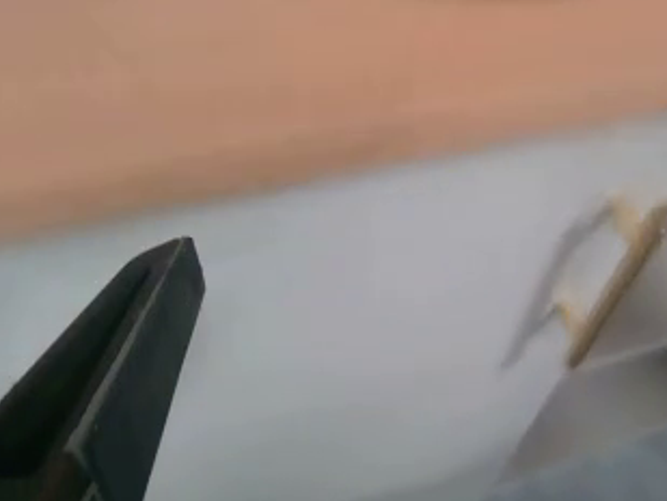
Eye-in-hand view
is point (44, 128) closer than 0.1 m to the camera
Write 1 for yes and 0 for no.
0
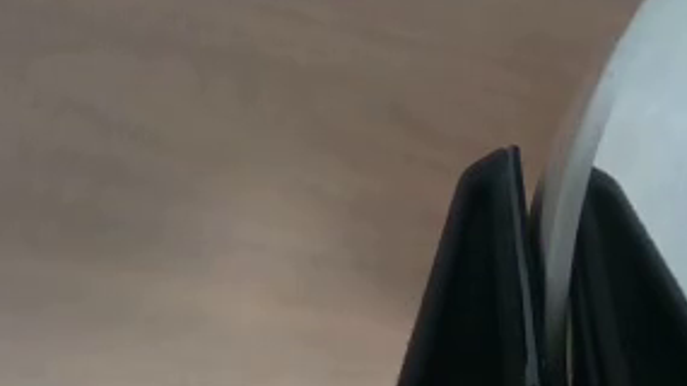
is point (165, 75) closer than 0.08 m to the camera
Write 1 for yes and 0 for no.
0
